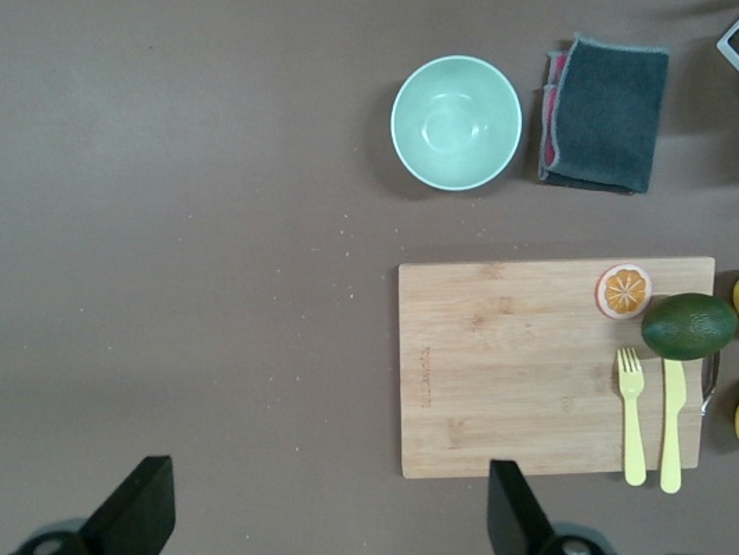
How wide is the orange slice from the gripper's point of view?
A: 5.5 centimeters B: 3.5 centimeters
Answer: A
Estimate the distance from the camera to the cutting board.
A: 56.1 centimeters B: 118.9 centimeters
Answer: A
